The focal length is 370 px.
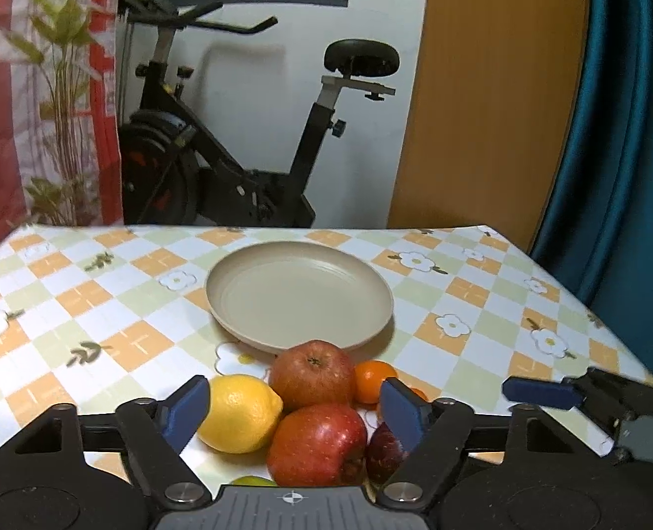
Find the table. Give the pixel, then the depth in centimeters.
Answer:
(52, 306), 30.7 centimeters

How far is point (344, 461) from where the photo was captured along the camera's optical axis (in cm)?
18.8

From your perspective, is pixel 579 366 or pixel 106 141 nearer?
pixel 579 366

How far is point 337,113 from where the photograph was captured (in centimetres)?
114.6

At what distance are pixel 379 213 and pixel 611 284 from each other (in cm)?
87.2

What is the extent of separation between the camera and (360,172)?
1.224m

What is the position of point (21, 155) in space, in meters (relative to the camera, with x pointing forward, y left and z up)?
(0.589, 0.665, 0.265)

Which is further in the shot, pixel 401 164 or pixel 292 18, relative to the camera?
pixel 292 18

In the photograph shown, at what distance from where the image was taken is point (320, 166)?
1.252 metres

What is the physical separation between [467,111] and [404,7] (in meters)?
0.676

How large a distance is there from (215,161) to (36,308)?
2.683 feet

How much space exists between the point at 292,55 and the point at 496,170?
2.815 ft

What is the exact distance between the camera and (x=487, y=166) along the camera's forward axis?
1.976ft

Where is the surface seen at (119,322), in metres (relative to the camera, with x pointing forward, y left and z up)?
(0.307, 0.194, -0.052)

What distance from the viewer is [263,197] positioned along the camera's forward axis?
41.49 inches

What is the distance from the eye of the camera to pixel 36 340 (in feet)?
0.866

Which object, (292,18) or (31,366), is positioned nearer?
(31,366)

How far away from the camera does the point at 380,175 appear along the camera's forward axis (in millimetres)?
1209

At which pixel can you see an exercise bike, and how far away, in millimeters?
(221, 148), 1026 millimeters
